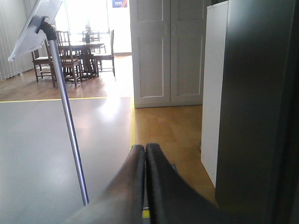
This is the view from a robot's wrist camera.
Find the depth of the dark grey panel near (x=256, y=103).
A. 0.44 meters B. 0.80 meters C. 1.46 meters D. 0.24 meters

B.

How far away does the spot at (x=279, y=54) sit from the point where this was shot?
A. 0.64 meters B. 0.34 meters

A.

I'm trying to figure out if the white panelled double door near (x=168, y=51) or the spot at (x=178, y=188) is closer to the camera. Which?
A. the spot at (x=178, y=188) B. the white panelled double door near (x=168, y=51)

A.

